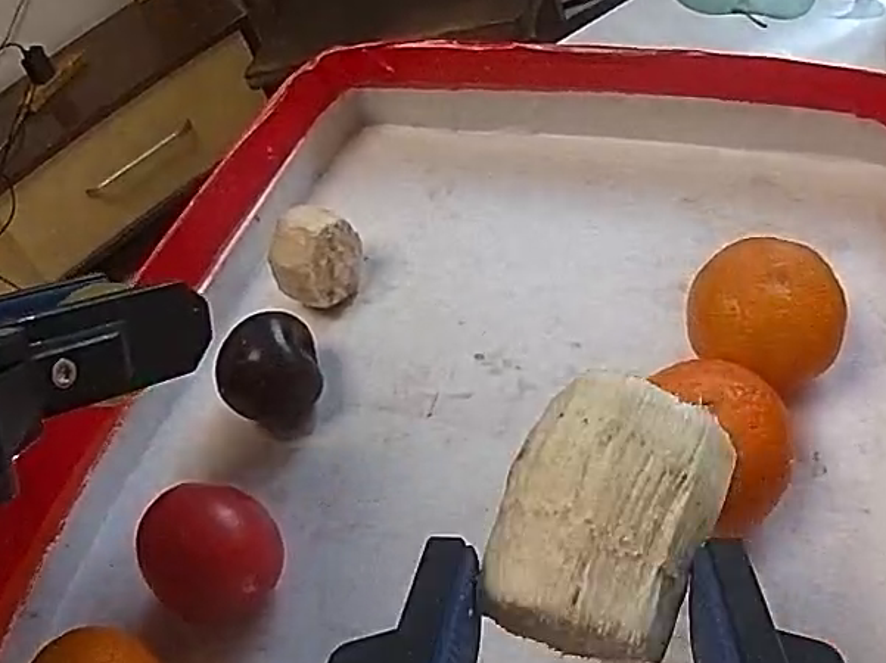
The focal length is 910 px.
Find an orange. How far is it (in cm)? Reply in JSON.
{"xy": [755, 417], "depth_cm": 16.8}
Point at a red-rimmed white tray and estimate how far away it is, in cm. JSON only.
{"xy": [541, 204], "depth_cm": 25.7}
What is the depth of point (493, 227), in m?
0.25
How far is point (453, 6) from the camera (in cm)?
103.4
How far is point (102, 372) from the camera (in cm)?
14.9
